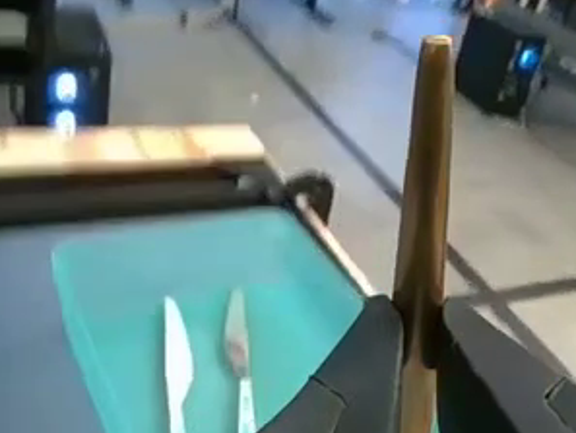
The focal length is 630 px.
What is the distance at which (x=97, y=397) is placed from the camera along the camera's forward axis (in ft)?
1.404

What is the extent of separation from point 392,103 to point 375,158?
27.80 inches

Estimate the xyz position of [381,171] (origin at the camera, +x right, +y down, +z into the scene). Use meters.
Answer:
(0.402, -0.189, 2.656)

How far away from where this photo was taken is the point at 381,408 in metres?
0.067

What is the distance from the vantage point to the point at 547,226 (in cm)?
249.7

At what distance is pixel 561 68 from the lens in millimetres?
3506

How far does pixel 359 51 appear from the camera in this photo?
4.071 meters

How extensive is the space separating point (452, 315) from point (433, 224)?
0.051 feet

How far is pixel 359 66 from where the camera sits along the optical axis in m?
3.804

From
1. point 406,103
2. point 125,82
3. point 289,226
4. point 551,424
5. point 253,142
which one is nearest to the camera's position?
point 551,424

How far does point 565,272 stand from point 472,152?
3.201ft

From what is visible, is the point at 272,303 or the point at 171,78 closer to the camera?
the point at 272,303

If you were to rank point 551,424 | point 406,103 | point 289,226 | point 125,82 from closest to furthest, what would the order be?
point 551,424, point 289,226, point 125,82, point 406,103

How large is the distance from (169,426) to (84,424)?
0.052 m

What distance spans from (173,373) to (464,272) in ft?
5.973

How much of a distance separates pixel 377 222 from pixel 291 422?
7.452ft

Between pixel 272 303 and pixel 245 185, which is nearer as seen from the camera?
pixel 272 303

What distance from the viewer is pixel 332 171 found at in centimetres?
259.8

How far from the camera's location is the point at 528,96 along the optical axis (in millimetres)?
3463

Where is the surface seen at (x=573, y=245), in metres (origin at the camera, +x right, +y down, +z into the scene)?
(1.134, 0.115, 2.384)

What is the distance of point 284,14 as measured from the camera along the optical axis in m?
4.484

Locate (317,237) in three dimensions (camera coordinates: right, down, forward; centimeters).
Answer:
(3.1, 2.1, 61.6)

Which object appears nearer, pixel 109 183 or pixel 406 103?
pixel 109 183
